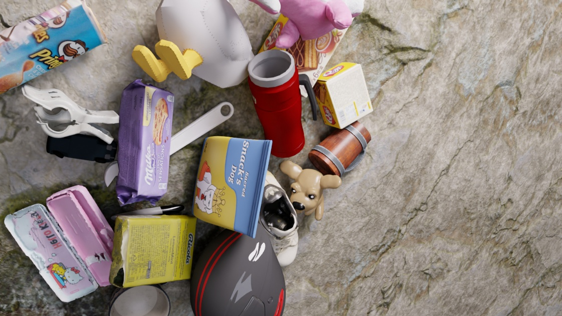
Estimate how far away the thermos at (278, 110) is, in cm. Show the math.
Edges: (264, 51), (299, 152)
Actual span across the line of sight ≈ 19.0 cm
Span in the image = √((299 - 264)² + (152 - 51)²) = 107 px
Focal length ≈ 460 px
Distance = focal length · actual span / span in the image = 460 · 19.0 / 107 = 81.7 cm
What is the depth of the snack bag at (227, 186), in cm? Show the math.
Edges: (239, 137), (223, 227)
Actual span across the line of sight ≈ 15.7 cm
Span in the image = √((239 - 223)² + (227 - 137)²) = 91 px
Distance = focal length · actual span / span in the image = 460 · 15.7 / 91 = 79.4 cm
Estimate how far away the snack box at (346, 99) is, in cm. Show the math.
Edges: (334, 65), (350, 124)
Actual span across the line of sight ≈ 12.1 cm
Span in the image = √((350 - 334)² + (124 - 65)²) = 61 px
Distance = focal length · actual span / span in the image = 460 · 12.1 / 61 = 91.2 cm
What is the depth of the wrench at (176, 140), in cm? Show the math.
Edges: (104, 180), (234, 108)
Actual span across the line of sight ≈ 27.1 cm
Span in the image = √((234 - 104)² + (180 - 108)²) = 149 px
Distance = focal length · actual span / span in the image = 460 · 27.1 / 149 = 83.7 cm
